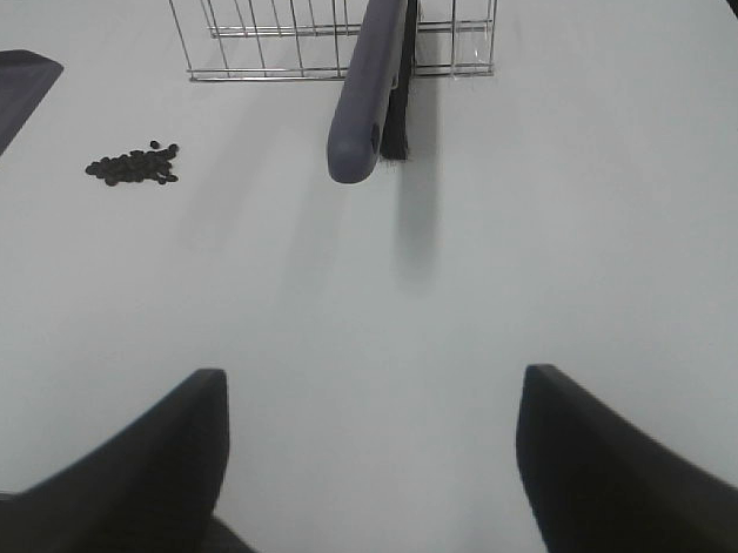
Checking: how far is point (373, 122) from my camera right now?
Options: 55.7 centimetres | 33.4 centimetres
33.4 centimetres

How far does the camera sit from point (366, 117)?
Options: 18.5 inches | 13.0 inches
13.0 inches

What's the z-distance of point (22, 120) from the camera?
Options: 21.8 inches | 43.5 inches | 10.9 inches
21.8 inches

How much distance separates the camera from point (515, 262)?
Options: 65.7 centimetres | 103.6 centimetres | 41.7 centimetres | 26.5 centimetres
41.7 centimetres

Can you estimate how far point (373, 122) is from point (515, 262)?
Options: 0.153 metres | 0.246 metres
0.153 metres

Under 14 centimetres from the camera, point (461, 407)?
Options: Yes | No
No

